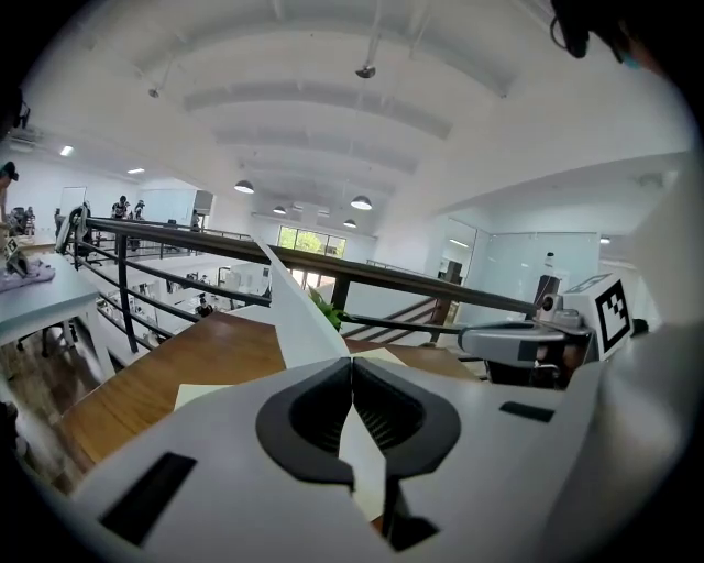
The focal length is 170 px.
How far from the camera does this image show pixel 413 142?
268.7 cm

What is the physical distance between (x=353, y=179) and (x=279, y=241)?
305.6 cm

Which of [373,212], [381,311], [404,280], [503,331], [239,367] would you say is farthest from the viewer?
[373,212]

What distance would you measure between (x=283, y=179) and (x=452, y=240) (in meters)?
5.076

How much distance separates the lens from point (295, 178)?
14.693ft

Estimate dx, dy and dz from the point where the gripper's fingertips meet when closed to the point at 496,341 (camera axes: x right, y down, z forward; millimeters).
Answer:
(127, 4, 11)

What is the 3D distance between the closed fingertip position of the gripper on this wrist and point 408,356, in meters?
0.552

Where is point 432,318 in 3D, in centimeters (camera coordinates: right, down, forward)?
(124.9, 59.1, 239.6)

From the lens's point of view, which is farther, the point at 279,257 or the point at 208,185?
the point at 208,185

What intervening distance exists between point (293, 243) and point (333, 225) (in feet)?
4.893

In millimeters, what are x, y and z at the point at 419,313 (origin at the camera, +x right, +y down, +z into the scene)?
(1015, 508, 2377)

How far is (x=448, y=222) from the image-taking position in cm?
325.5

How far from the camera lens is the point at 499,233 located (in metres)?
3.232

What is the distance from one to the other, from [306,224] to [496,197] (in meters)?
5.030

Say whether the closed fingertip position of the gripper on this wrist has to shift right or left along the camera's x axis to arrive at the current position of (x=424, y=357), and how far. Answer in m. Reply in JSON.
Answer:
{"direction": "right", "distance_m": 0.267}

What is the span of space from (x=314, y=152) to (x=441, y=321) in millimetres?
4562

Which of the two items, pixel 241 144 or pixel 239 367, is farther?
pixel 241 144

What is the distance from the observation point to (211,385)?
252 mm

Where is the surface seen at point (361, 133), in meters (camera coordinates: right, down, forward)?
(0.186, -2.990, 2.729)

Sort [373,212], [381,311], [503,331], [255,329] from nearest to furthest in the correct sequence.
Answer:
[503,331] < [255,329] < [381,311] < [373,212]

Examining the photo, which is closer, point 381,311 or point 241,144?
point 381,311

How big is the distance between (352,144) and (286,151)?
170.4 cm

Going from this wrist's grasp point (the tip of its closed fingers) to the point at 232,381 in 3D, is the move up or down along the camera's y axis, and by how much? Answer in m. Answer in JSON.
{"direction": "down", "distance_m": 0.170}

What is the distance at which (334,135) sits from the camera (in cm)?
286.6

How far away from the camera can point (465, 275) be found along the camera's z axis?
3.591m

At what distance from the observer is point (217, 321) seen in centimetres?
48.7

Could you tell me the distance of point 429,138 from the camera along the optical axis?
2.470 metres
